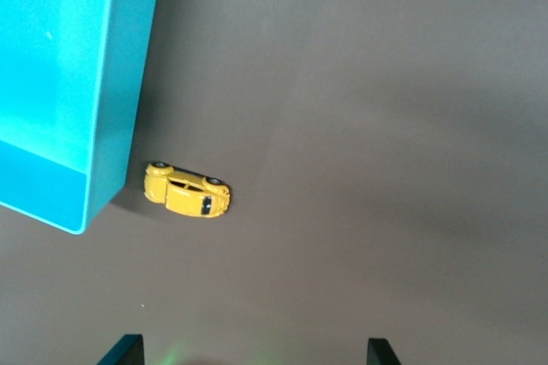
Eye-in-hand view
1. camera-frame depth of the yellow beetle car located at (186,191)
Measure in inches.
17.2 inches.
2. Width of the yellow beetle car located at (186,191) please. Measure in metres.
0.051 metres.
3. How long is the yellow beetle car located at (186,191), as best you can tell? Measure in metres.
0.105 metres.
